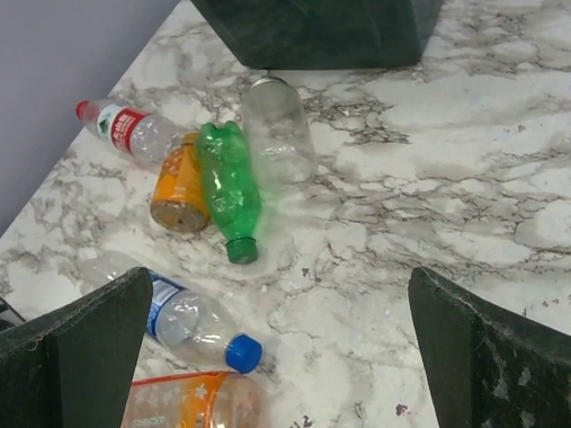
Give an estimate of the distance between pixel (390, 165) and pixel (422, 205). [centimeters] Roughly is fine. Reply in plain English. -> approx 6 centimetres
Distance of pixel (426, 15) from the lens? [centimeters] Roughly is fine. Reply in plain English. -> 48 centimetres, roughly.
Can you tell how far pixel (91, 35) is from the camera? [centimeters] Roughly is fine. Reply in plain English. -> I'd say 76 centimetres.
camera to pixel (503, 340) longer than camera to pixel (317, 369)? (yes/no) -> no
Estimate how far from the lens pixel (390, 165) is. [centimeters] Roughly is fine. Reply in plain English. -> About 45 centimetres.
